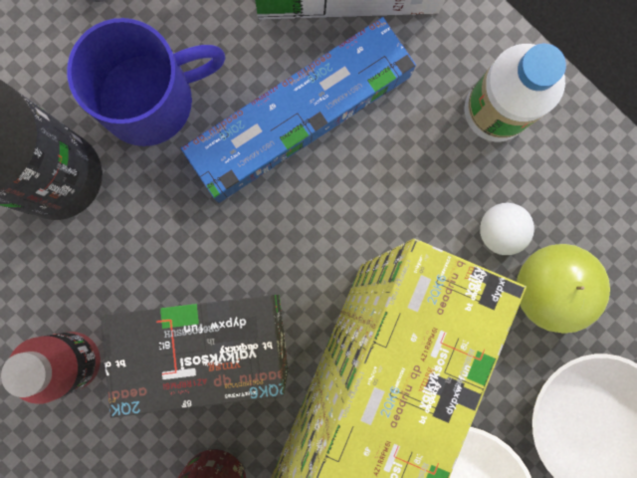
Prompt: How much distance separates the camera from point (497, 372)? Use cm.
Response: 59.9 cm.

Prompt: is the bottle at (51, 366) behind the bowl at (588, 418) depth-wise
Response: No.

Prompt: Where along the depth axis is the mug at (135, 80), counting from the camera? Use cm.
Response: 60.6 cm.

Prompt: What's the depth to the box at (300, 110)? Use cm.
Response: 57.6 cm.

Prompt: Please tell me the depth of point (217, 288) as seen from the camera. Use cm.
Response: 59.9 cm.

